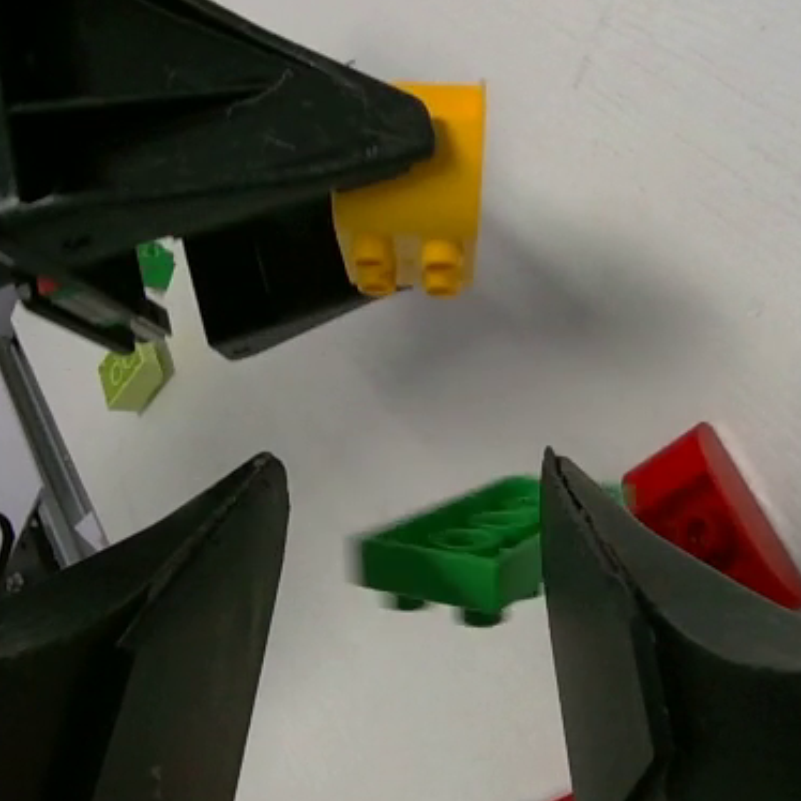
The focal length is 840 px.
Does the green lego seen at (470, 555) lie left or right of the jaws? It's right for the green lego seen at (470, 555).
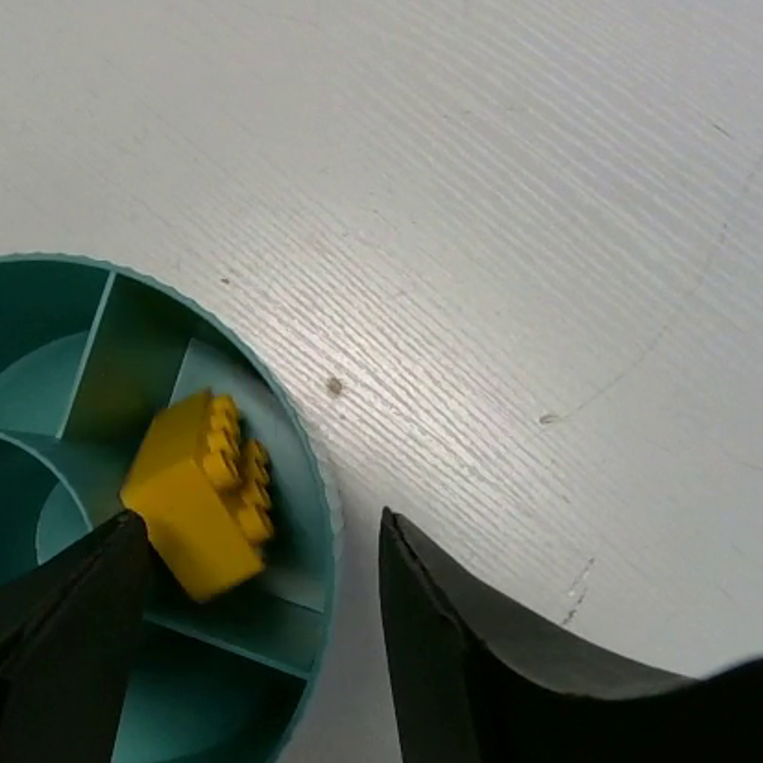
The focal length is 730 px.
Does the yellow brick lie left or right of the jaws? It's left for the yellow brick.
